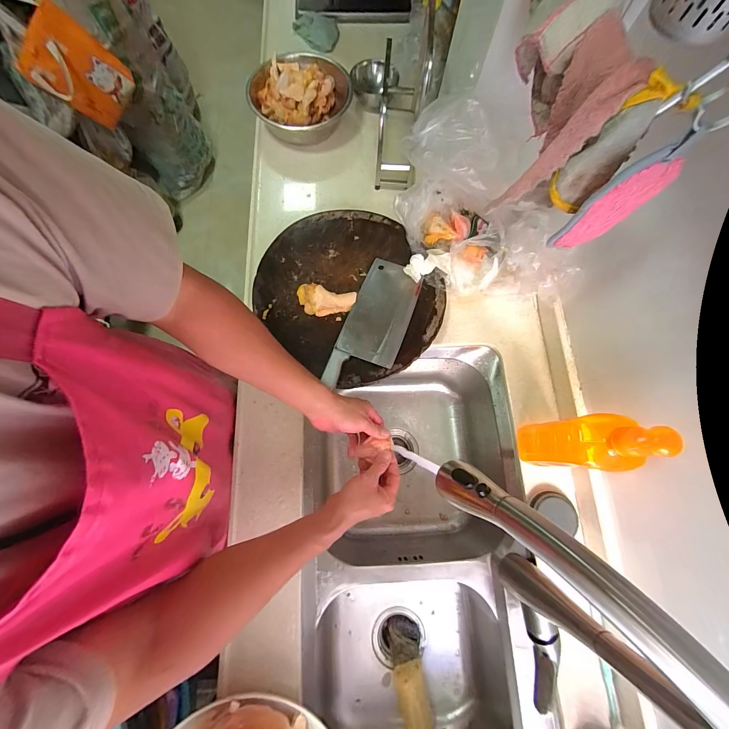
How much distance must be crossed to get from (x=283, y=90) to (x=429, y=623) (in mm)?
1237

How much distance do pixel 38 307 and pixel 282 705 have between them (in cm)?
57.1

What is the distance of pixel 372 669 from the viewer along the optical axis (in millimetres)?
650

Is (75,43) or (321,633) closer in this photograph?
(321,633)

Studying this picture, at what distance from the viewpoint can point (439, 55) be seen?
658 millimetres

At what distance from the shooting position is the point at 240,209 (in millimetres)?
1517

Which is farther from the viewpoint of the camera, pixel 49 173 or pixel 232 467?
pixel 232 467

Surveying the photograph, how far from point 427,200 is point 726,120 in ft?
1.341

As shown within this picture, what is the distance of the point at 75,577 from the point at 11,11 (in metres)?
1.785

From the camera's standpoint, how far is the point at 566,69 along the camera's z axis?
1.041ft

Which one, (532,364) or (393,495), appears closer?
(393,495)

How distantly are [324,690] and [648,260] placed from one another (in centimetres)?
96.3

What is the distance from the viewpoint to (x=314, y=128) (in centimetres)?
68.7

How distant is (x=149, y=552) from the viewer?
301 mm

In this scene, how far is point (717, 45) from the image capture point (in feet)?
0.881

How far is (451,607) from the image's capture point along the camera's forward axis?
26.38 inches

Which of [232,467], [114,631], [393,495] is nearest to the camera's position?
[114,631]

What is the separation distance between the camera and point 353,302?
58.8 cm

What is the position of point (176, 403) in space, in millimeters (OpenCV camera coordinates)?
(-213, 45, 354)

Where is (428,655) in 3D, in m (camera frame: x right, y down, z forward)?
(0.137, 0.617, 0.661)

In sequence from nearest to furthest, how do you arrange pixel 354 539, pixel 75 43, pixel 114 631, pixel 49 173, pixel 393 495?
pixel 49 173
pixel 114 631
pixel 393 495
pixel 354 539
pixel 75 43

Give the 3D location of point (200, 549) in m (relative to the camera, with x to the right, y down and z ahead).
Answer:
(-0.201, 0.226, 0.383)

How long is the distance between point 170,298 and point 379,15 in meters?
1.047
